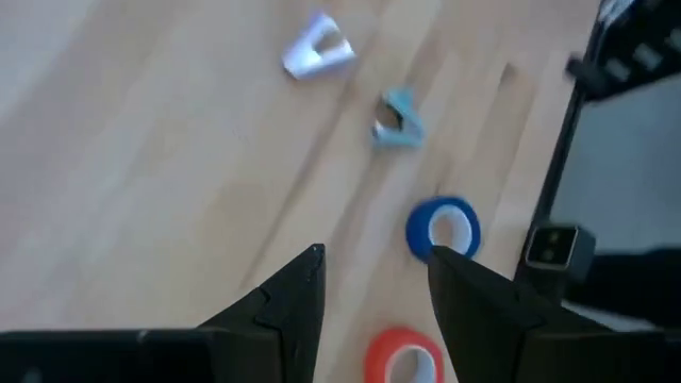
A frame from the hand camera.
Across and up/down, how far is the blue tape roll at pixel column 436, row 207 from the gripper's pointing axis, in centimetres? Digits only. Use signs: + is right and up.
[+6.7, -5.3]
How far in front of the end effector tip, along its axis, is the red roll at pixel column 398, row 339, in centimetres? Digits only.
11.6
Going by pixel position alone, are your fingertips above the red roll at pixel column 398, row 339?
yes
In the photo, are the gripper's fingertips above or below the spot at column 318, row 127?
below
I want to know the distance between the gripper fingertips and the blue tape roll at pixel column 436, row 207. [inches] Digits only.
7.5
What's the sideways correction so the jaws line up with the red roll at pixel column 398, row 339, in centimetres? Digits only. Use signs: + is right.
+3.2
